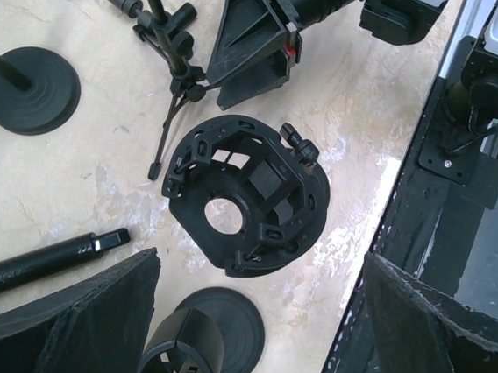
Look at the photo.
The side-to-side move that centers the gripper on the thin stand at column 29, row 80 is twenty-nine centimetres left.
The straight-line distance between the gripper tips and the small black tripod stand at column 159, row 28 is twenty-six centimetres.
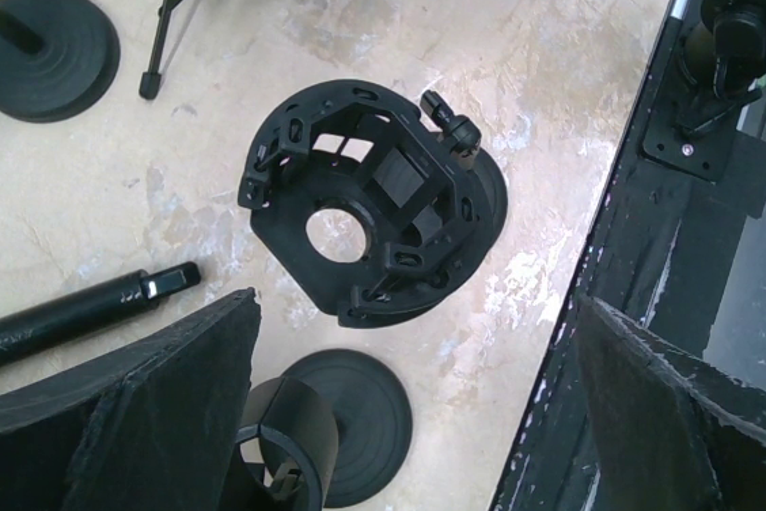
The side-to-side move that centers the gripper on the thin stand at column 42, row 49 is thirty centimetres left.
